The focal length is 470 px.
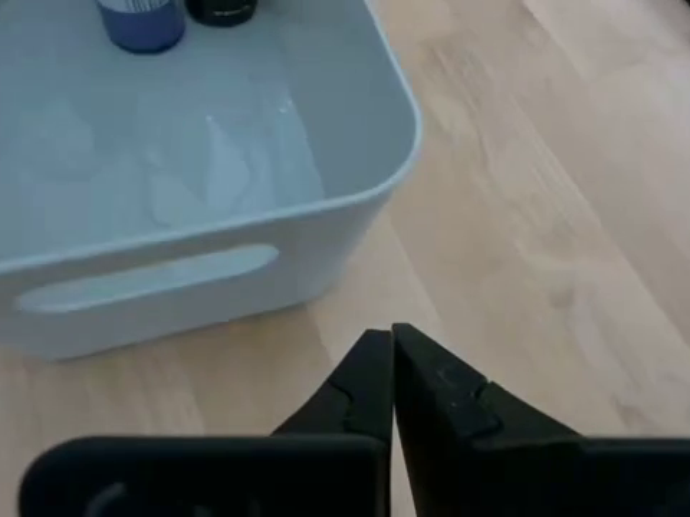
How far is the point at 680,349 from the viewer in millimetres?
182

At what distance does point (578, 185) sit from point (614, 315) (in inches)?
2.43

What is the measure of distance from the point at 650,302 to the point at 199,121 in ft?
0.671

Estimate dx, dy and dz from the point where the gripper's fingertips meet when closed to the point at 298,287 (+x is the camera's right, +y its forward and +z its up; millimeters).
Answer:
(-26, 45, 9)

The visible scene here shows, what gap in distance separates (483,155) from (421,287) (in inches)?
2.90

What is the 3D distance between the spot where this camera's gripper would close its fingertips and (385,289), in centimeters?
6.9

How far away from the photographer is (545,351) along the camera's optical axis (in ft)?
0.572

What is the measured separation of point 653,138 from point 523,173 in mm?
81

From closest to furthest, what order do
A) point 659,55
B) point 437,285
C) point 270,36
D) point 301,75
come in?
1. point 437,285
2. point 301,75
3. point 270,36
4. point 659,55

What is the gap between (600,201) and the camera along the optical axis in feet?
0.687

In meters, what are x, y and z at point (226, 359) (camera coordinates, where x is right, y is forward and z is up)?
(-0.041, 0.160, -0.035)

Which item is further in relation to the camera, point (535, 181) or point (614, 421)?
point (535, 181)

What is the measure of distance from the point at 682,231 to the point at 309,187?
0.168 metres

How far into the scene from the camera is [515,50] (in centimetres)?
24.7

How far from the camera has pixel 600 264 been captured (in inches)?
7.65

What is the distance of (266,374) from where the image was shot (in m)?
0.159

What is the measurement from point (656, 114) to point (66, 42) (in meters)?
0.292

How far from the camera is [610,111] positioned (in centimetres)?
23.7

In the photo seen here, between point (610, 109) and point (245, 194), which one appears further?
point (610, 109)

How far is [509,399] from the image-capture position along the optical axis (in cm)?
6.9

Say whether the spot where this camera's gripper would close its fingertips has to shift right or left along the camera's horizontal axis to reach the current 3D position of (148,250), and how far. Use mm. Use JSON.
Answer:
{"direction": "left", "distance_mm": 51}

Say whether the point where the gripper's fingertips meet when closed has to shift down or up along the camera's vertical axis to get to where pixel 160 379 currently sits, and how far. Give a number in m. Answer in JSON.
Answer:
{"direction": "down", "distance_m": 0.021}

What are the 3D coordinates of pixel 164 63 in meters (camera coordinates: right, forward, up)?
(-0.083, 0.213, 0.089)

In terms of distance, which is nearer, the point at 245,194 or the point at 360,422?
the point at 360,422

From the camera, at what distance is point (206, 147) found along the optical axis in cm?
19.6

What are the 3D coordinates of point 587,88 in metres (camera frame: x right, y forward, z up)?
(0.126, 0.242, 0.089)

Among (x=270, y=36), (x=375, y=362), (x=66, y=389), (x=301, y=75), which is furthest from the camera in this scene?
(x=270, y=36)
